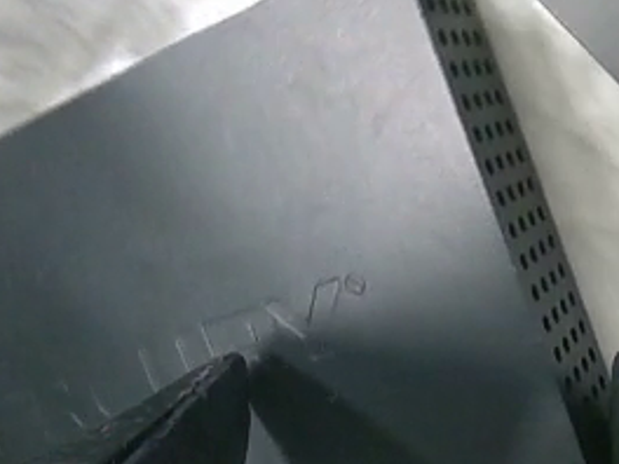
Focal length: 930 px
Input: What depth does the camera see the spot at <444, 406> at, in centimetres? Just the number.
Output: 13.9
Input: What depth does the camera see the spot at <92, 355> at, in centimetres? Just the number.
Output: 17.2
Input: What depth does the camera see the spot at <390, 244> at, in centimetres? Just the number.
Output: 13.9
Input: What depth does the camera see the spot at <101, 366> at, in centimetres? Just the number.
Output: 17.2
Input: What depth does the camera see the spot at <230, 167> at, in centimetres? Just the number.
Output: 15.1
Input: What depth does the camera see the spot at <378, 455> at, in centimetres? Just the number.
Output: 14.6
